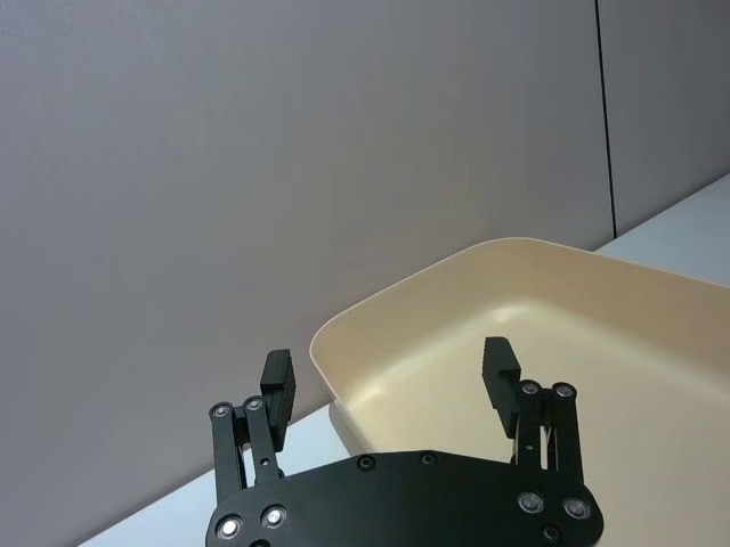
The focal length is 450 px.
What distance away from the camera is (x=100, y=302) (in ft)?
1.005

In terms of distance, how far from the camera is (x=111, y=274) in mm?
305

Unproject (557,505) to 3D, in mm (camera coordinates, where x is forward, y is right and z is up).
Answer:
(107, 46, -55)

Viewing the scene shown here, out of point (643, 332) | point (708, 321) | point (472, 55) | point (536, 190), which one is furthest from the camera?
point (536, 190)

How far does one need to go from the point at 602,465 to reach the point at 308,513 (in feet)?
0.808

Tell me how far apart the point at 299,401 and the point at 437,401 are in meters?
0.123

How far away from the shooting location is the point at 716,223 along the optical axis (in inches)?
20.91

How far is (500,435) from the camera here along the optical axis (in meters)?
0.319

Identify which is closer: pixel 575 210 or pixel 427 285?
pixel 427 285

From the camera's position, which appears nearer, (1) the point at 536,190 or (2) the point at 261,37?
(2) the point at 261,37

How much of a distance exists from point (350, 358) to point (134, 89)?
25.9 centimetres

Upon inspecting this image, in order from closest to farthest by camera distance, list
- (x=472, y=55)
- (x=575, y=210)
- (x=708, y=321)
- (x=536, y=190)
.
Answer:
1. (x=708, y=321)
2. (x=472, y=55)
3. (x=536, y=190)
4. (x=575, y=210)

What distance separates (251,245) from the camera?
34.7 cm

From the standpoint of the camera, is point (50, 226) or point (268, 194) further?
point (268, 194)

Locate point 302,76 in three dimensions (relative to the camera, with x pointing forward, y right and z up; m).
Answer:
(0.331, -0.045, 0.147)

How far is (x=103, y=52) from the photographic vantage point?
0.270 m

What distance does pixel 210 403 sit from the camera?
1.202 feet

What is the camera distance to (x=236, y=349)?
365mm

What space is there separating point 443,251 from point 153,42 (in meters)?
0.292

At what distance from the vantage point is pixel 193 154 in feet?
1.014

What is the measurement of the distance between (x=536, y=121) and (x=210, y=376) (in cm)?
39.4

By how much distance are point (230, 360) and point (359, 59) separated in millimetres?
260

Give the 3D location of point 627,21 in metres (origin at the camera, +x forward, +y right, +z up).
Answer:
(0.483, 0.287, 0.277)
